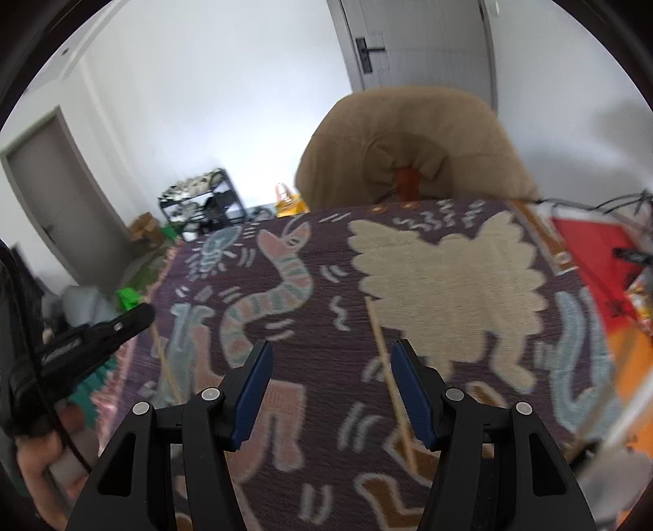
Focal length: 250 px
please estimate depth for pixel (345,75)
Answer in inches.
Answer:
41.6 in
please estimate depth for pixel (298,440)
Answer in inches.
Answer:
7.6 in
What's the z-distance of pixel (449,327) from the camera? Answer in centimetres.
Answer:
23.1 cm
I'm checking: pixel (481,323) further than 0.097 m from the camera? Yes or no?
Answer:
Yes
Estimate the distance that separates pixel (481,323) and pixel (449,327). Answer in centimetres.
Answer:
3.6 cm
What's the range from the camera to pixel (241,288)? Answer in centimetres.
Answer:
34.0 cm
